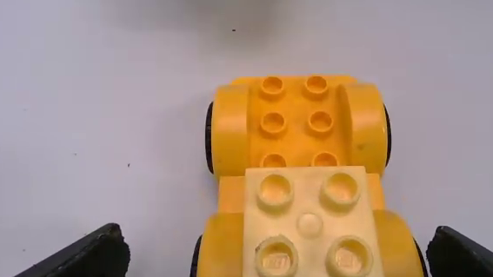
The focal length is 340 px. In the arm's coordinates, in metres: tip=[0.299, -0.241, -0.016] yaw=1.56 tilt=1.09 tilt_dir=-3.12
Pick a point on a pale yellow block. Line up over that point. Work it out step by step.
Pale yellow block: pixel (312, 269)
Where the gripper would land: (276, 244)
Gap right in the image ≈ 0.009 m
Gap up in the image ≈ -0.011 m
Image right, in the arm's axes = (cos(yaw), sin(yaw)) = (cos(1.56), sin(1.56)) = (0.011, 1.000)
Image up, in the arm's axes = (-sin(yaw), cos(yaw)) = (-1.000, 0.011)
Move = gap right × image right + gap up × image up = 0.009 × (0.011, 1.000) + (-0.011) × (-1.000, 0.011) = (0.011, 0.009) m
Goal = tip + move = (0.299, -0.241) + (0.011, 0.009) = (0.310, -0.232) m
Length of the move = √(0.011² + 0.009²) = 0.014 m
Lined up before moving (within 0.02 m)? 0.014 < 0.02, so yes
